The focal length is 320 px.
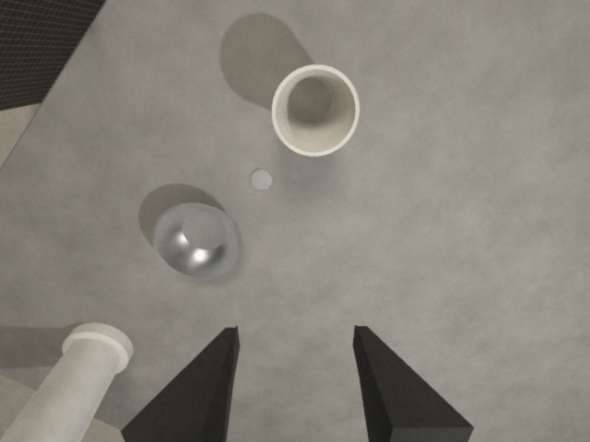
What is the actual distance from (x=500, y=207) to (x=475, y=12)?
0.211 meters

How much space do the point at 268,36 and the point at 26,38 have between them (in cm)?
77.7

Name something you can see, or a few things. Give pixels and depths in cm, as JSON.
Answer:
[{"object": "cup", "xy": [315, 110], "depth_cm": 32.5}, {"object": "coin", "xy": [261, 179], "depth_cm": 36.0}]

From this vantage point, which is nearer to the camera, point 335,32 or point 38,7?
point 335,32

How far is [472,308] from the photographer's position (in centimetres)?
45.7

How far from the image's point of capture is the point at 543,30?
0.986 ft

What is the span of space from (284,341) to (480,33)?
17.23 inches

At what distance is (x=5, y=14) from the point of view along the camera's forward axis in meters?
0.643

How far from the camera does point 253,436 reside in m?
0.589

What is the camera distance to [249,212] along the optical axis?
38.1 centimetres

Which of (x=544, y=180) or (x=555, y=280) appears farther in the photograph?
(x=555, y=280)

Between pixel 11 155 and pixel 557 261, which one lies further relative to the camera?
pixel 557 261

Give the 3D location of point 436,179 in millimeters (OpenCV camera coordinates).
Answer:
(160, -47, 366)

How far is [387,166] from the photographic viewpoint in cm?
35.8

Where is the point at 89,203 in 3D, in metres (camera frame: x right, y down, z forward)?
(-0.236, -0.020, 0.373)

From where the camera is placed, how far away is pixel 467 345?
491mm

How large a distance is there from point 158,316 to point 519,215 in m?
0.486

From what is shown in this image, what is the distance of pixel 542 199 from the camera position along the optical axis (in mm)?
380
